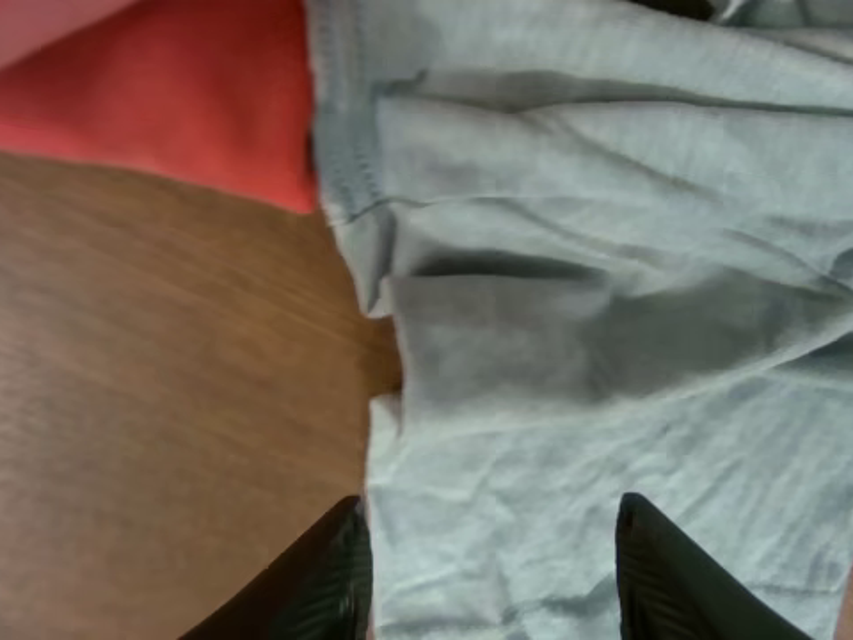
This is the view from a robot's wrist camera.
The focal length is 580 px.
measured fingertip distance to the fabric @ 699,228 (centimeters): 11
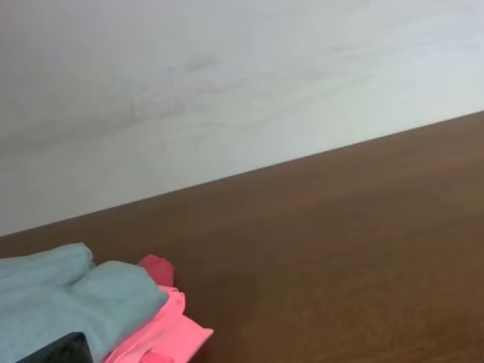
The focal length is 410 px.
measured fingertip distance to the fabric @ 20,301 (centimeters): 23
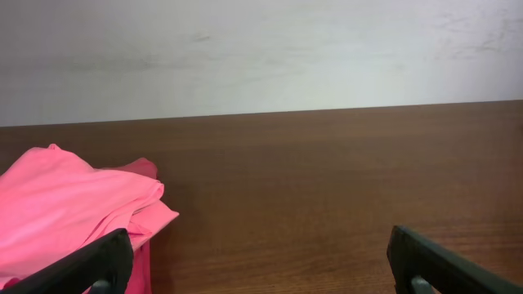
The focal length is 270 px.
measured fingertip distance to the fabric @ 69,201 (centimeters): 26
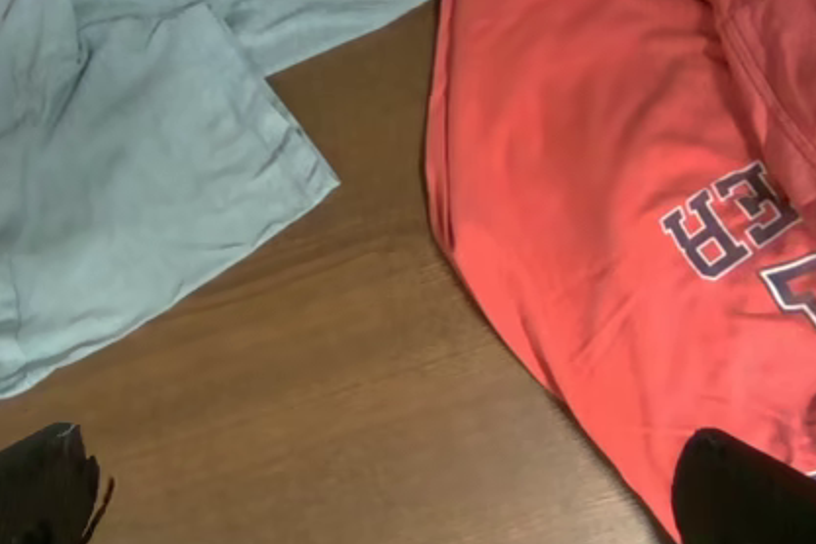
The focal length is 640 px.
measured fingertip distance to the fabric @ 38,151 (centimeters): 41
